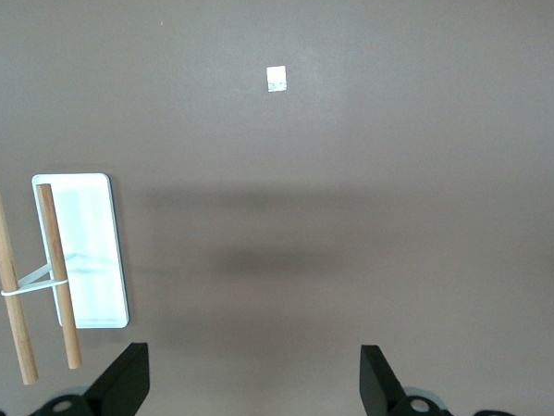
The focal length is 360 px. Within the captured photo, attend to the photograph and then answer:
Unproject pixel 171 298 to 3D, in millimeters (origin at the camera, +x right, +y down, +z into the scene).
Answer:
(-162, 139, 545)

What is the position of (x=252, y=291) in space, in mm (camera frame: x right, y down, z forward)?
(-37, 126, 542)

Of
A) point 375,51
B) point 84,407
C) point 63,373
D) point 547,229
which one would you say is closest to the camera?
point 84,407

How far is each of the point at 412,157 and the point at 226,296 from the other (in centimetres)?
33.9

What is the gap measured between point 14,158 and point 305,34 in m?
0.434

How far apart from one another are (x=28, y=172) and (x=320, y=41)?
1.447ft

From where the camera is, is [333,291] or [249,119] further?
[333,291]

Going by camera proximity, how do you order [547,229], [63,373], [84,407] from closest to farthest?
[84,407], [547,229], [63,373]

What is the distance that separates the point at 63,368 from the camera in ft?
1.883

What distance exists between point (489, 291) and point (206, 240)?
1.431 ft

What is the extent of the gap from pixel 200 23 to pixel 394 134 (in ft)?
0.962

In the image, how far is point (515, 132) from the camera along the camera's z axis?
0.488 meters

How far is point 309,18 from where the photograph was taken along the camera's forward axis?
1.505 ft

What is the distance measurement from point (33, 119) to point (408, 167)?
0.519 metres

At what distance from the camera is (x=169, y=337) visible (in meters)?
0.561

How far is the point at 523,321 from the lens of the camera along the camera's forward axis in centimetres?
55.2

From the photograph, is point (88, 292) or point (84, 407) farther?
point (88, 292)

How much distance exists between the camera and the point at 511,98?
0.478 metres

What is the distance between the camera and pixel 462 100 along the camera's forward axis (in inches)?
18.87

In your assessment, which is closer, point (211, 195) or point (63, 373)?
point (211, 195)

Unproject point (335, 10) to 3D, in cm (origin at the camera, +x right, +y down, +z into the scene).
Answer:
(7.4, -25.0, 45.6)

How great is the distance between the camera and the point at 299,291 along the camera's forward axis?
1.777 feet

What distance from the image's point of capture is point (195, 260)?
532mm
